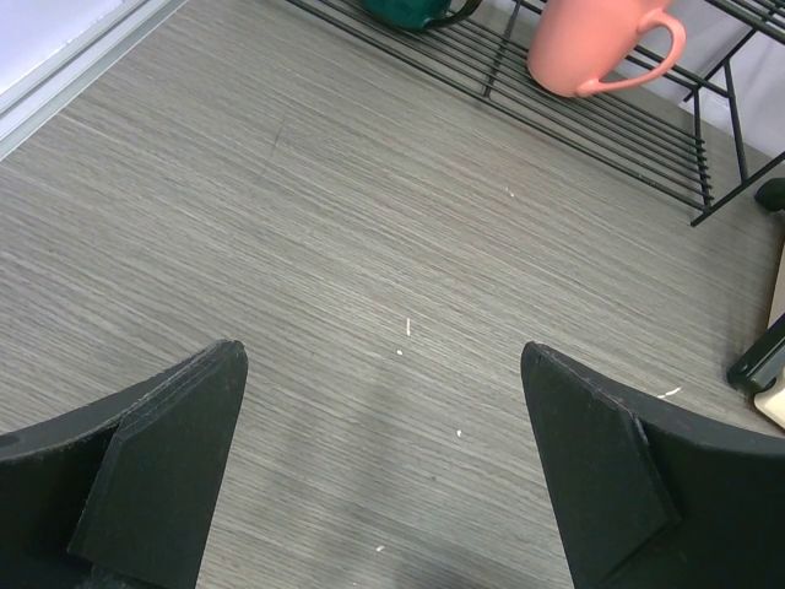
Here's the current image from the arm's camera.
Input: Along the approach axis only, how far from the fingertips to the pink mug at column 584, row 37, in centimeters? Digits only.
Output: 29.4
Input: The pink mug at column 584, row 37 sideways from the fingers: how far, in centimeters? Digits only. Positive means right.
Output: +14.8
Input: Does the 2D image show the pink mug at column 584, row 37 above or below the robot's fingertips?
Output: above
